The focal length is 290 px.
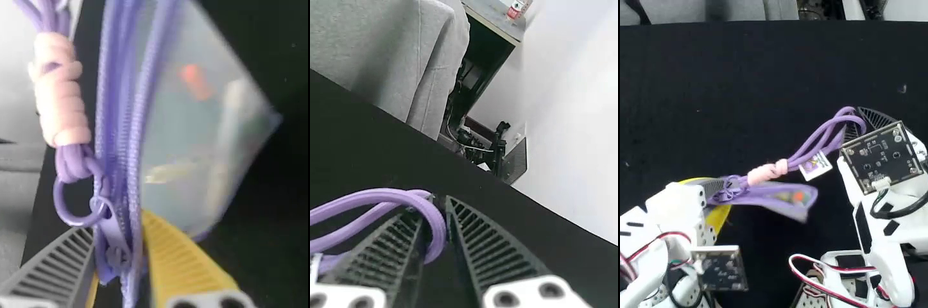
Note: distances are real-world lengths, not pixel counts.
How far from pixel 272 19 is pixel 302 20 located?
36 millimetres

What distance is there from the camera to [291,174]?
27.0 centimetres

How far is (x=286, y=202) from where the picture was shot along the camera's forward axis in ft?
0.88

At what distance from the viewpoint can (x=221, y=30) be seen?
370 millimetres

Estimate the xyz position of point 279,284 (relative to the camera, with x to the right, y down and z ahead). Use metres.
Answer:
(0.103, 0.109, 0.254)

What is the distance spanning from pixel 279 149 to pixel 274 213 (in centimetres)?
5.9

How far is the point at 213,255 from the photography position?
29.8 centimetres

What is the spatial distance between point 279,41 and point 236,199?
16.9cm

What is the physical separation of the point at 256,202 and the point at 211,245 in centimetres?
6.3

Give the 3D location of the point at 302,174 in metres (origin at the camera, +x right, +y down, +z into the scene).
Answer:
(0.127, 0.017, 0.263)

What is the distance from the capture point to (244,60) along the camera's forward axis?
0.34 meters

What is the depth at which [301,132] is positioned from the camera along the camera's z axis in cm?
27.3

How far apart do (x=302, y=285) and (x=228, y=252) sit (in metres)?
0.07

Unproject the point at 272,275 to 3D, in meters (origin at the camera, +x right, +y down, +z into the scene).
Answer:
(0.101, 0.103, 0.260)

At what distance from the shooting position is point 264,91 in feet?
1.01

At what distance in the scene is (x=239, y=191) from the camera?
0.30 meters

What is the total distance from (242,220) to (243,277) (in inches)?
1.97

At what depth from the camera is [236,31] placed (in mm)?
355
